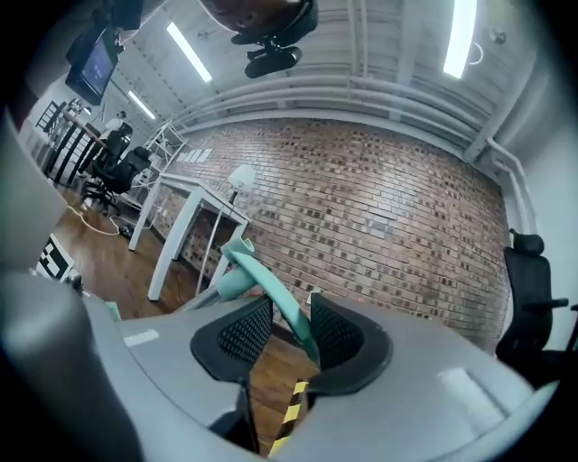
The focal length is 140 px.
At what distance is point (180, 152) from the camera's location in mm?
2242

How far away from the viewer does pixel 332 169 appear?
1.21 m

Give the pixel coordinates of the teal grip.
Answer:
(272,293)

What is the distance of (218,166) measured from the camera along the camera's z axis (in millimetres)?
1641

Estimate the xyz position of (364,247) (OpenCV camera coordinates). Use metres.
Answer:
(0.542, 0.133, 0.939)

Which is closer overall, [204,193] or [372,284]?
[204,193]

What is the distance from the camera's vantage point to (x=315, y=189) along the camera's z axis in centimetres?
118.1

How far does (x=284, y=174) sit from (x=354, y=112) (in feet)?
4.75

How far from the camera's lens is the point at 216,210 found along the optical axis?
1.05 meters

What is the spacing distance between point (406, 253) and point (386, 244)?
178mm

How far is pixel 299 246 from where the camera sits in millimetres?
1054

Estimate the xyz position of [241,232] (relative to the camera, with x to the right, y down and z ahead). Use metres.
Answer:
(-0.430, 0.022, 1.139)

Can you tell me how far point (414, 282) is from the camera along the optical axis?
767mm

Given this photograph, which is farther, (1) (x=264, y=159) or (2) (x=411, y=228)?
(1) (x=264, y=159)

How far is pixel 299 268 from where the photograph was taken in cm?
100.0

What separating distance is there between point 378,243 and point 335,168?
782mm

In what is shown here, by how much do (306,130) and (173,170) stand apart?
8.256ft

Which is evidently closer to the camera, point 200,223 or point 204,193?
point 204,193
